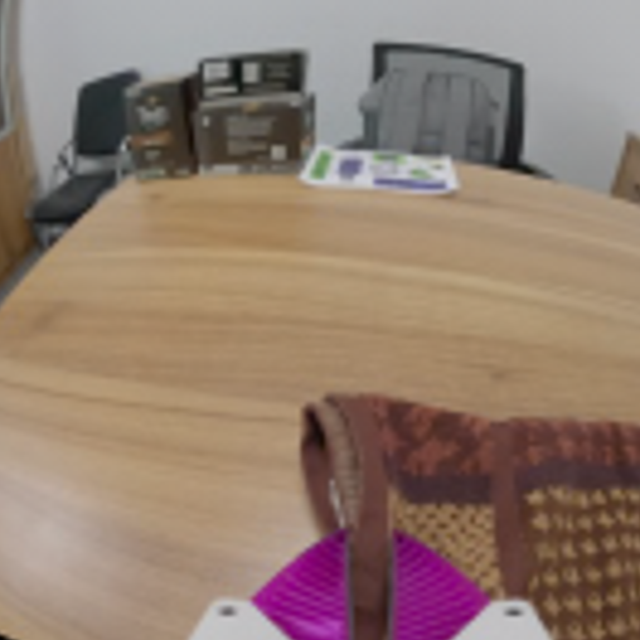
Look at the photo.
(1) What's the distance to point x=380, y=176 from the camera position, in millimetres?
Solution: about 522 mm
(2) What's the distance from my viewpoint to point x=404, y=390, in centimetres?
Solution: about 26.6 cm
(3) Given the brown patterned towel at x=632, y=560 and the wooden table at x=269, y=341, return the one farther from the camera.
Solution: the wooden table
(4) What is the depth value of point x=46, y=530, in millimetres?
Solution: about 193 mm
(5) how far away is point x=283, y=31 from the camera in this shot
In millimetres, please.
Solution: about 1335 mm
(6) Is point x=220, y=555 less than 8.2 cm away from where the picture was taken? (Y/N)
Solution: N
